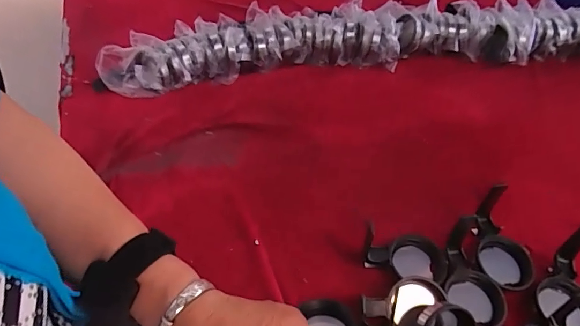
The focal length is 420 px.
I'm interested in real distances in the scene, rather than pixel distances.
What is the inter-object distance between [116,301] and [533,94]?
76.8 centimetres

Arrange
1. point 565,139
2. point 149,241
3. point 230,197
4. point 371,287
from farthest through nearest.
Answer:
point 565,139
point 230,197
point 371,287
point 149,241

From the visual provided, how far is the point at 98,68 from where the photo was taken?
728 mm

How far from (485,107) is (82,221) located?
64.9 cm

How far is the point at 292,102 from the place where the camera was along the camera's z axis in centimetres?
72.5

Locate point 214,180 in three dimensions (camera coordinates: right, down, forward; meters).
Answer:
(-0.114, 0.027, 0.625)

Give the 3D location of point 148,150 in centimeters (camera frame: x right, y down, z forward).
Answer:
(-22.1, -1.9, 65.0)

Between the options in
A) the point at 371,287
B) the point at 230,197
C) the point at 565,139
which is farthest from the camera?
the point at 565,139

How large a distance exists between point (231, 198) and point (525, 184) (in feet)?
1.472

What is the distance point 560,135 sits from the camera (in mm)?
695

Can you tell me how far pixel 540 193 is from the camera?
0.638 metres

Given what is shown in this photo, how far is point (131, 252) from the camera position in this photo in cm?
27.4

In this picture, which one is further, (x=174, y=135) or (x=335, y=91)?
(x=335, y=91)

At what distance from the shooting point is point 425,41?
806mm

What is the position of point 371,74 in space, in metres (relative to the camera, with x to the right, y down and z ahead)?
(0.155, -0.168, 0.793)

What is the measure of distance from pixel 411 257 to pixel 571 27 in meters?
0.630

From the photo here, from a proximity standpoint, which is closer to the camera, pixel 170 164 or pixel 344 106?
pixel 170 164

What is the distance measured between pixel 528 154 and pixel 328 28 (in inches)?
15.84

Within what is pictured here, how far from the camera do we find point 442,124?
0.679 m

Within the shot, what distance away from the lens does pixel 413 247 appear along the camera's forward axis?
0.548 metres

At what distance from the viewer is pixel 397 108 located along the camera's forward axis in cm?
70.3

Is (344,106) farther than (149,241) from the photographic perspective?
Yes
